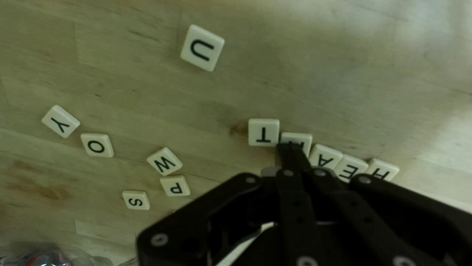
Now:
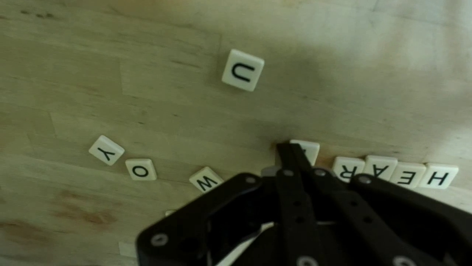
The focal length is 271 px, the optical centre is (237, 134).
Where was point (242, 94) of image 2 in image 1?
[201, 73]
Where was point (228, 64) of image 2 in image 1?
[186, 39]
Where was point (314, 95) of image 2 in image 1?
[275, 81]
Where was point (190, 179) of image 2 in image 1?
[147, 159]
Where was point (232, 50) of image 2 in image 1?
[191, 25]
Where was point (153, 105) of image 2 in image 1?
[110, 77]
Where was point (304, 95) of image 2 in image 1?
[264, 80]
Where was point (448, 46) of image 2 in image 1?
[407, 43]
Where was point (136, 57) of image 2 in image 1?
[92, 23]
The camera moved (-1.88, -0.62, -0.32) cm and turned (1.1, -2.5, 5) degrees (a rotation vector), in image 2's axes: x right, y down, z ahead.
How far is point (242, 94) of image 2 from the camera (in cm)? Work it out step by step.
Match in image 1: (201, 73)
Lens distortion: small
Corrected for the turn = (201, 73) rotated by (-1.1, 2.5, -5) degrees = (208, 82)
Disparity in x = 208 - 242 = -34 px
Pixels from centre = 208 - 237 = -29 px
Depth = (focal length * move right - pixels from centre * move ahead) / disparity = (271 * (-1.88) - (-29) * (-0.32)) / (-34) = (-509.48 - 9.28) / (-34) = -518.76 / (-34) = 15.3 cm
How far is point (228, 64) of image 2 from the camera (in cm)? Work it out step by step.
Match in image 1: (186, 39)
Lens distortion: small
Corrected for the turn = (186, 39) rotated by (-1.1, 2.5, -5) degrees = (191, 50)
Disparity in x = 191 - 228 = -37 px
Pixels from centre = 191 - 237 = -46 px
Depth = (focal length * move right - pixels from centre * move ahead) / disparity = (271 * (-1.88) - (-46) * (-0.32)) / (-37) = (-509.48 - 14.72) / (-37) = -524.2 / (-37) = 14.2 cm
